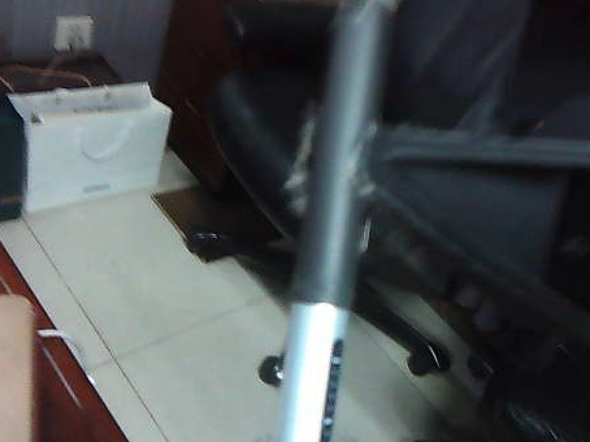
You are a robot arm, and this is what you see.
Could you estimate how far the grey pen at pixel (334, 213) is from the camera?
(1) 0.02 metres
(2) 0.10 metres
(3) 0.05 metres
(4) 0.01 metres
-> 2
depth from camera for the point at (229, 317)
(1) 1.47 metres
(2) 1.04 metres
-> 1
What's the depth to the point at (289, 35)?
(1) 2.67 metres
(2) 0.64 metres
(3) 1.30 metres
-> 3
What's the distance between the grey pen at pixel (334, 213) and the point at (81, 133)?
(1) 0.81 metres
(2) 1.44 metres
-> 2
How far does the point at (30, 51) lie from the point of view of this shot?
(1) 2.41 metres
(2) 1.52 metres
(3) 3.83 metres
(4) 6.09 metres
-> 2
